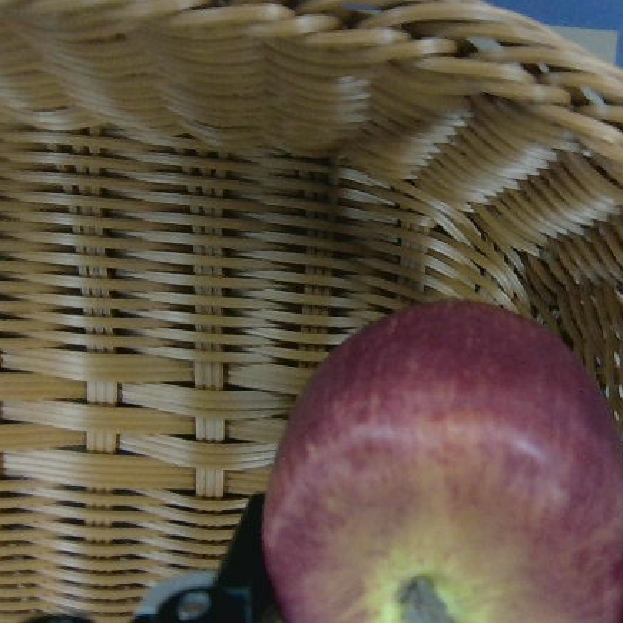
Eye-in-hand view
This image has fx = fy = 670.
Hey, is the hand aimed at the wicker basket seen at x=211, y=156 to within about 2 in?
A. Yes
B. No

B

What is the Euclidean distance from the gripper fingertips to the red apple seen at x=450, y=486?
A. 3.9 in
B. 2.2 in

B

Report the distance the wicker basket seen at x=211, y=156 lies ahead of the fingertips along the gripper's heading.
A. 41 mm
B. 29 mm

A

